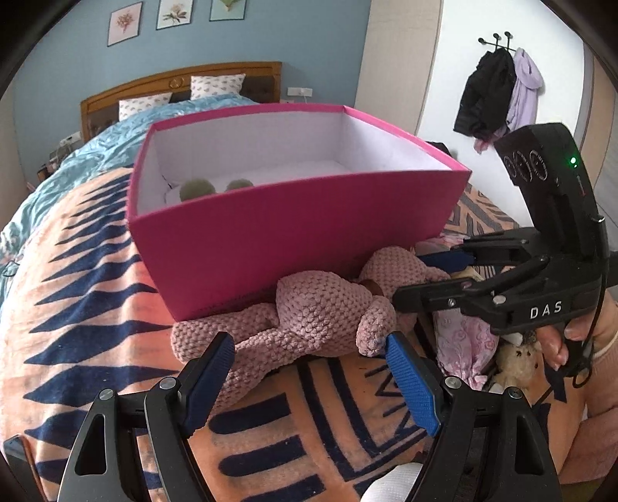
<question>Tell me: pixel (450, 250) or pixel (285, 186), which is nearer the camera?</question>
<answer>pixel (285, 186)</answer>
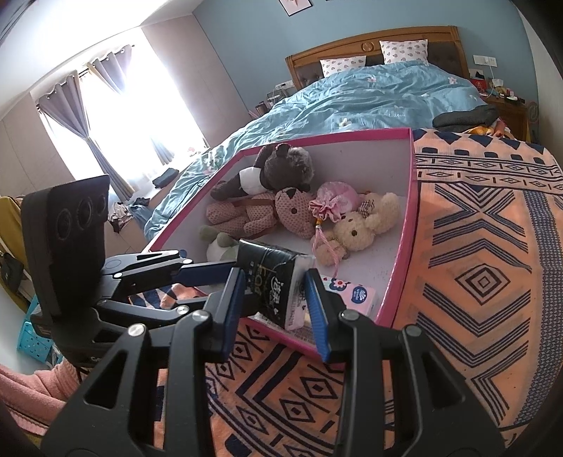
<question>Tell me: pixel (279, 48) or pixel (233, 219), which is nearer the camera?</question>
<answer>pixel (233, 219)</answer>
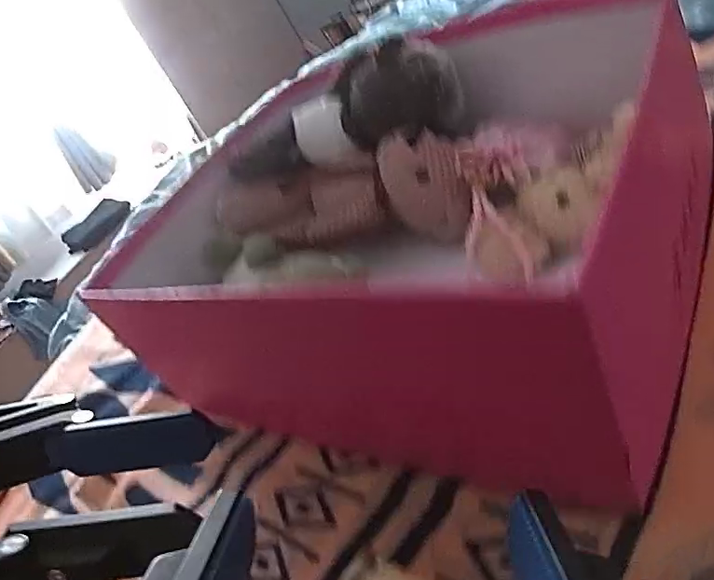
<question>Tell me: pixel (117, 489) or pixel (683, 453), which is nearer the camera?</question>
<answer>pixel (683, 453)</answer>
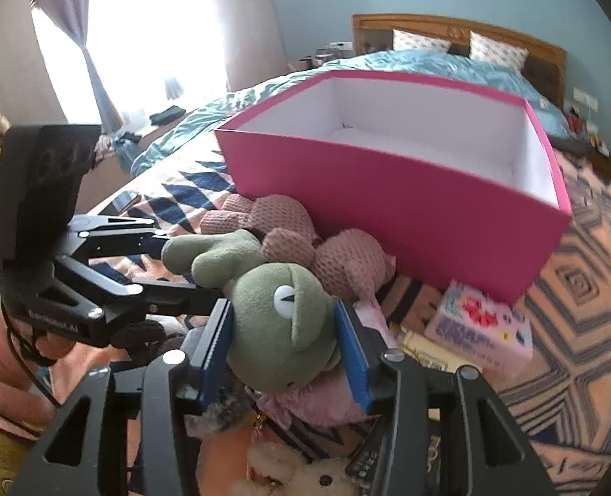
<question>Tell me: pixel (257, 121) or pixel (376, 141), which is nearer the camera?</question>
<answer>pixel (257, 121)</answer>
